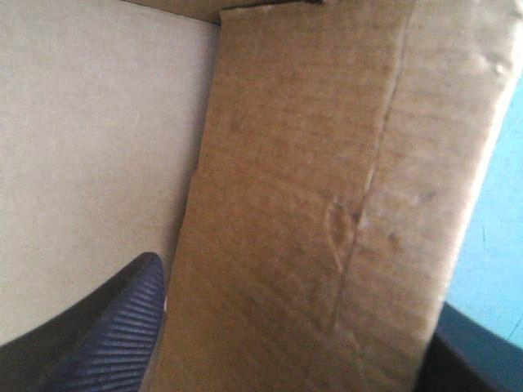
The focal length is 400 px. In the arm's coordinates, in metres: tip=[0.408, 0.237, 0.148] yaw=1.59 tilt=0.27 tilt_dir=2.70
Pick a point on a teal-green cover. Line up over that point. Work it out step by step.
Teal-green cover: at (490, 204)
Spot straight below the gripper: (265, 283)
Offset right in the image ≈ 0.120 m
Offset up in the image ≈ 0.012 m
Image right, in the arm's axes = (cos(yaw), sin(yaw)) = (cos(1.59), sin(1.59)) = (-0.019, 1.000)
Image up, in the arm's axes = (-sin(yaw), cos(yaw)) = (-1.000, -0.019)
Move = offset right × image right + offset up × image up = 0.120 × (-0.019, 1.000) + 0.012 × (-1.000, -0.019) = (-0.014, 0.120) m
New position = tip + move = (0.408, 0.237) + (-0.014, 0.120) = (0.394, 0.357) m
Length of the move = √((-0.014)² + 0.120²) = 0.121 m
Lined up to begin with (within 0.02 m)? 0.121 ≥ 0.02, so no
